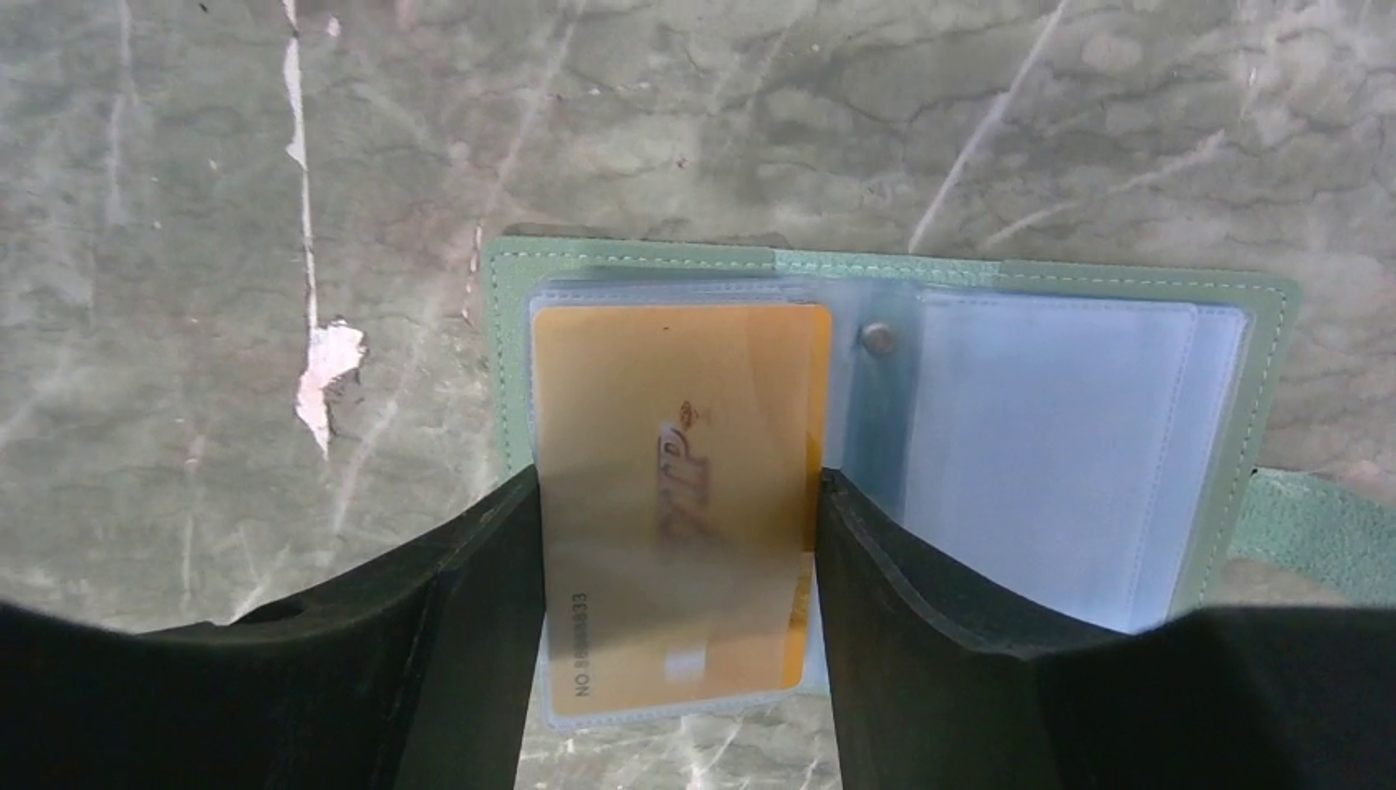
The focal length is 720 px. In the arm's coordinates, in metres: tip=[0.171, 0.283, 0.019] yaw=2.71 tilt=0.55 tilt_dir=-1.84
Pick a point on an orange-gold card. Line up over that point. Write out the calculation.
Orange-gold card: at (680, 390)
Where the gripper would land: (683, 481)
Offset right in the picture: about 0.001 m
Offset up in the picture: about 0.024 m
Picture right, in the arm's axes = (cos(yaw), sin(yaw)) = (cos(2.71), sin(2.71)) = (-0.908, 0.418)
Picture up, in the arm's axes = (-sin(yaw), cos(yaw)) = (-0.418, -0.908)
Move = offset right * picture right + offset up * picture up = 0.001 * (-0.908, 0.418) + 0.024 * (-0.418, -0.908) = (-0.011, -0.021) m
Goal = tip + move = (0.171, 0.283) + (-0.011, -0.021) = (0.160, 0.262) m
Length of the move = sqrt((-0.011)^2 + (-0.021)^2) = 0.024 m
Lined up already (within 0.02 m)? 0.024 >= 0.02, so no
